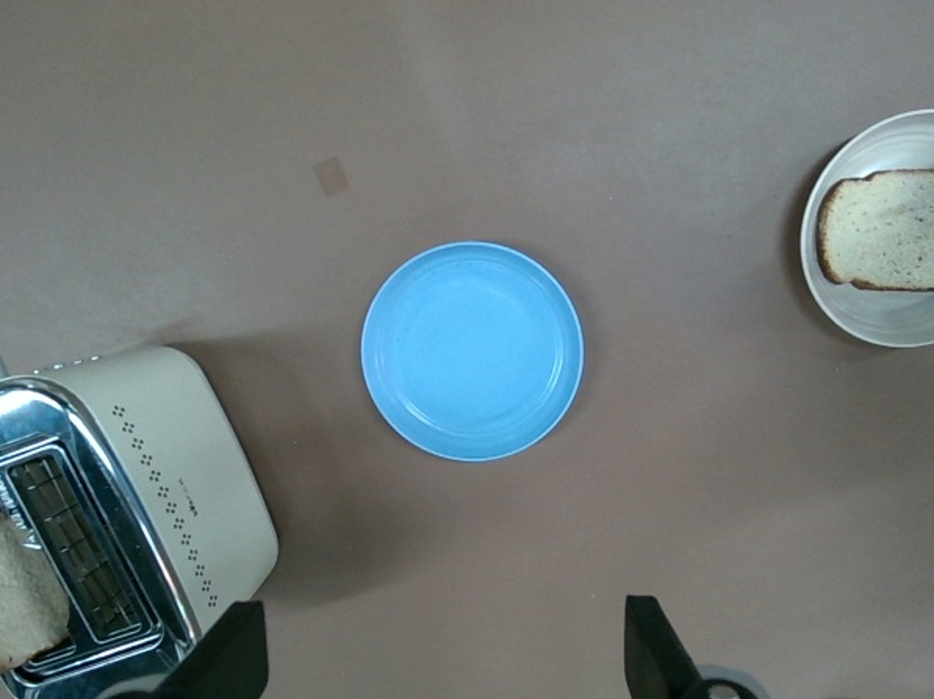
If the left half of the photo were blacked out, could you still see the toaster located at <116, 469>? Answer: no
To grab the toaster located at <116, 469>, should the operator jog the gripper to the right or left, as seen in the camera image? Answer: left
